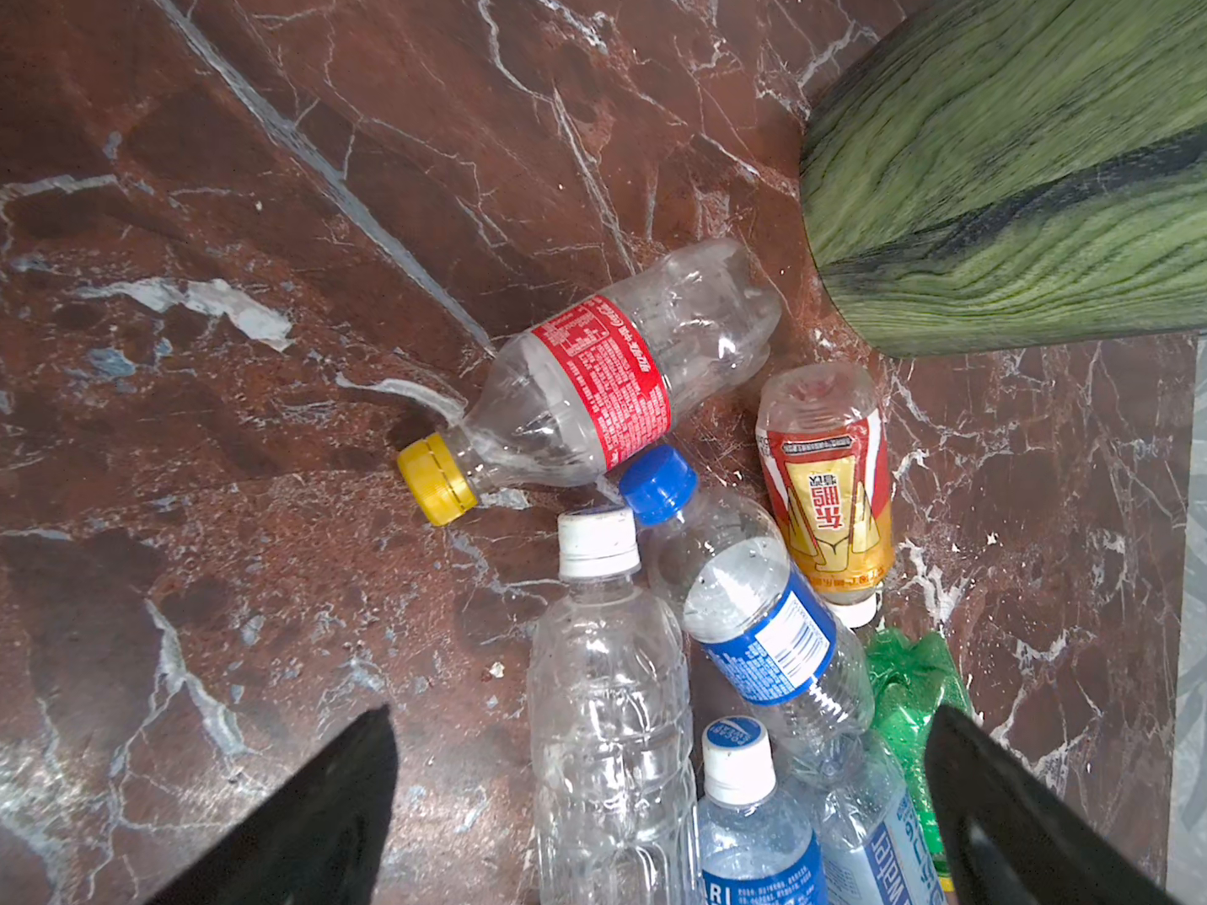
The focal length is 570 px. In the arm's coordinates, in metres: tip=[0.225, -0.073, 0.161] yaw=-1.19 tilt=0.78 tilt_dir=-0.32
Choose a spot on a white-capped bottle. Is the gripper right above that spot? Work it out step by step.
White-capped bottle: pixel (608, 683)
Spot straight below the gripper: (439, 597)
Offset right in the image ≈ 0.045 m
Offset up in the image ≈ -0.023 m
Image right, in the arm's axes = (cos(yaw), sin(yaw)) = (cos(-1.19), sin(-1.19)) = (0.372, -0.928)
Image up, in the arm's axes = (-sin(yaw), cos(yaw)) = (0.928, 0.372)
Move = offset right × image right + offset up × image up = 0.045 × (0.372, -0.928) + (-0.023) × (0.928, 0.372) = (-0.005, -0.050) m
Target = tip + move = (0.225, -0.073) + (-0.005, -0.050) = (0.220, -0.123) m
Distance to move = √((-0.005)² + (-0.050)²) = 0.050 m
Lined up (within 0.02 m)? 0.050 ≥ 0.02, so no
